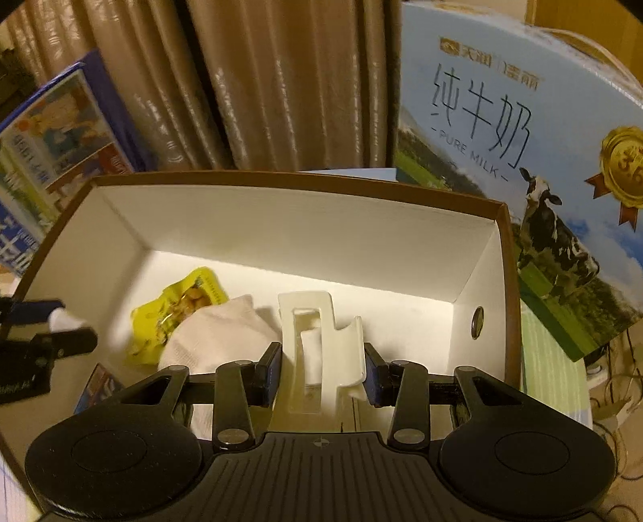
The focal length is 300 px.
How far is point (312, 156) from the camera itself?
1339mm

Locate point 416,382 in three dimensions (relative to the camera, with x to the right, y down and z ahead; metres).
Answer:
(0.028, 0.031, 0.082)

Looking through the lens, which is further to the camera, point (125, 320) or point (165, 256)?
point (165, 256)

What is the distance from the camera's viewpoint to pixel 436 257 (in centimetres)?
18.9

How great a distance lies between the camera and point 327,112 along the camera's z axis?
114.0 cm

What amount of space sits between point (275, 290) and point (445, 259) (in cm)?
14.7

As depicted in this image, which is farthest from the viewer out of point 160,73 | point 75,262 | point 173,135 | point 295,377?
point 173,135

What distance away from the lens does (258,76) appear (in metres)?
0.98

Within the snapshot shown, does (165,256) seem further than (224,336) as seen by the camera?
Yes

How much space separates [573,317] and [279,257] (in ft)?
0.82

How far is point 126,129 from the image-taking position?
0.27 metres

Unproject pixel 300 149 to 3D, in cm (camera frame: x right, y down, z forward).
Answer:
(-9.3, -58.6, 127.6)

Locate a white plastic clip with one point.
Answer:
(318, 353)

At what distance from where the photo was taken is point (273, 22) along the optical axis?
75.7 centimetres

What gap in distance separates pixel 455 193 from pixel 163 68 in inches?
50.71

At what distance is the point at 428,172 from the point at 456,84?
0.334 ft

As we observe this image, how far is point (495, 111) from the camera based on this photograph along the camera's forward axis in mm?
159

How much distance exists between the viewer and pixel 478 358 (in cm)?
14.9
